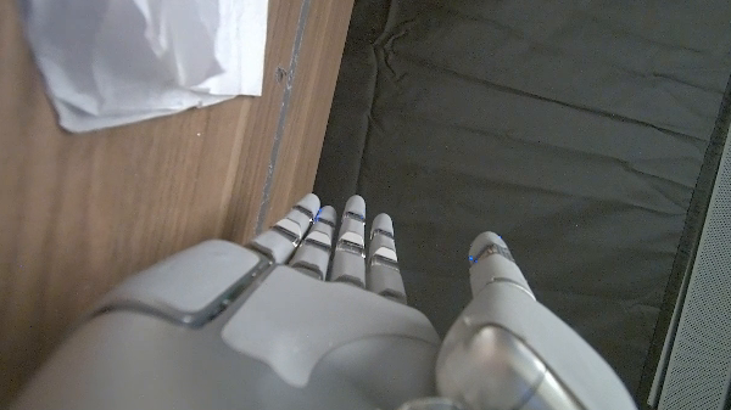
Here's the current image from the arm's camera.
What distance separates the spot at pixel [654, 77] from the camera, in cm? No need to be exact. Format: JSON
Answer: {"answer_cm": 55}
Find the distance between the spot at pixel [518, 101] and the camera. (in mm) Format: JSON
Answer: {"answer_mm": 532}
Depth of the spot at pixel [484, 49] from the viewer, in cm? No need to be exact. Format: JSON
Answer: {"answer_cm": 52}
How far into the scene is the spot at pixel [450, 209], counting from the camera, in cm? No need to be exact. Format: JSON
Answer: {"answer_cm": 53}
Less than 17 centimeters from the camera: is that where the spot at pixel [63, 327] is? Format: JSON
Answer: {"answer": true}
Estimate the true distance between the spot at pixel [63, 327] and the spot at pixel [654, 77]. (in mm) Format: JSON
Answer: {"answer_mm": 874}
